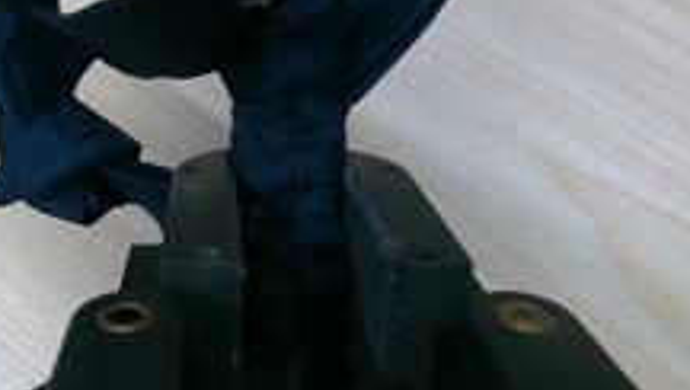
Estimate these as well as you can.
From the viewpoint of this photo, the spot at [602, 193] is 17.5 cm away.
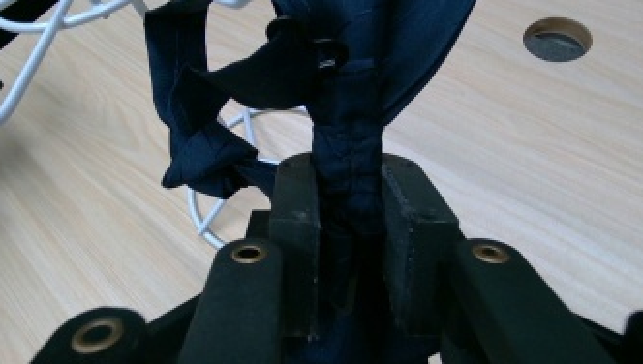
From the viewpoint of this photo, the spot at [564, 80] is 31.8 cm away.
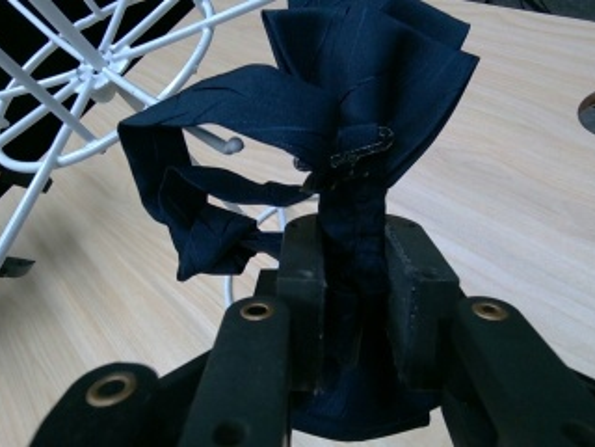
From the viewpoint of this photo, the spot at [263, 43] is 47.8 cm away.
